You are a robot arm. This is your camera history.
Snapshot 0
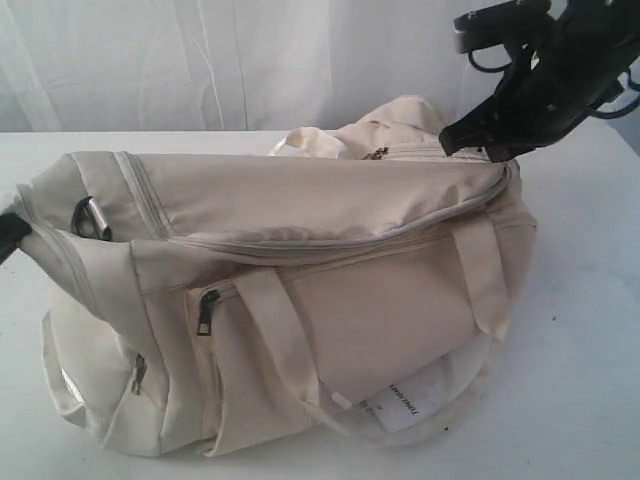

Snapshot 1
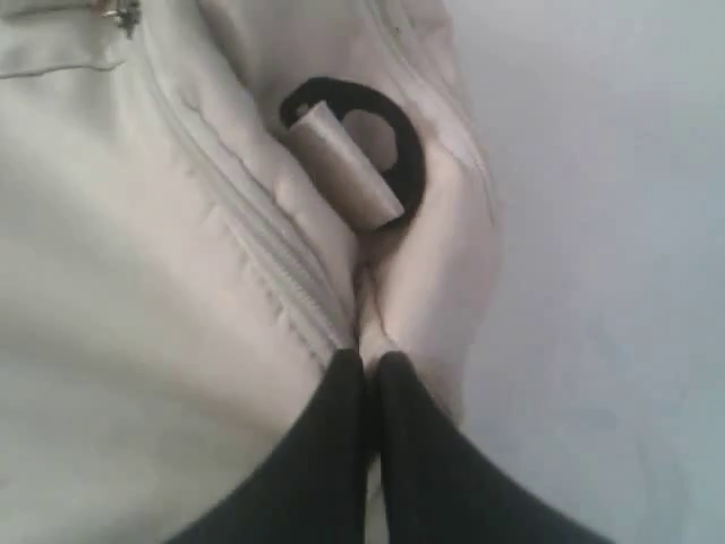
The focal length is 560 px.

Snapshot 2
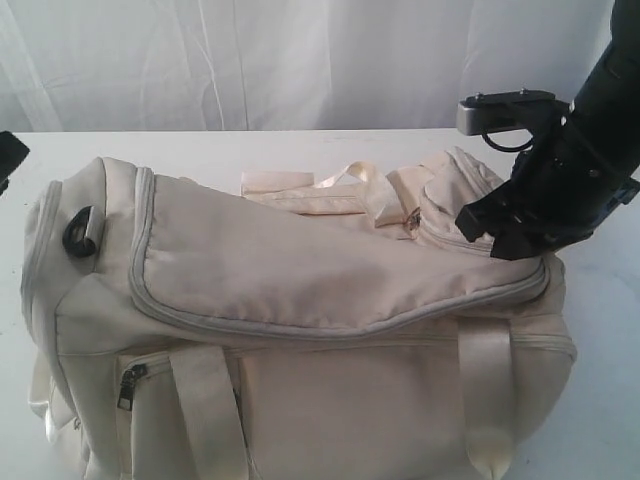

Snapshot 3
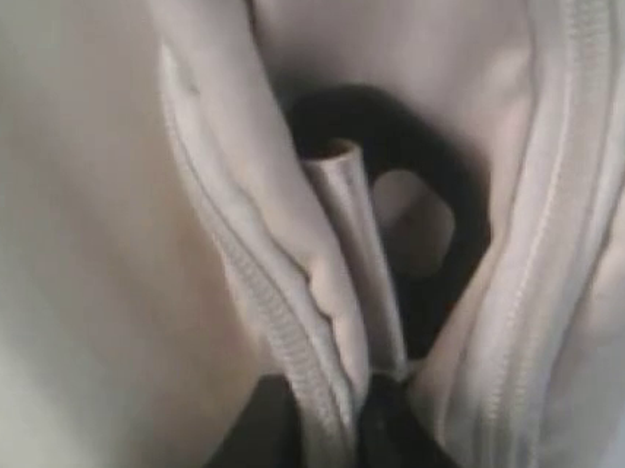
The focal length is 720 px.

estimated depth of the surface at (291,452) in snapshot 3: 9.8 centimeters.
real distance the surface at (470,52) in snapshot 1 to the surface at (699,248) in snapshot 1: 19.0 centimeters.
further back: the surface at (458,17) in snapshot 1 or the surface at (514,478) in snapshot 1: The surface at (458,17) in snapshot 1.
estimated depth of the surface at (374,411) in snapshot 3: 10.3 centimeters.
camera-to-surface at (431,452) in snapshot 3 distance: 9.1 centimeters.
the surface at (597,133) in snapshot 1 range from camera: 35.9 centimeters.
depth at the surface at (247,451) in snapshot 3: 9.3 centimeters.
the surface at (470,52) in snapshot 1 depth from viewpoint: 35.6 centimeters.
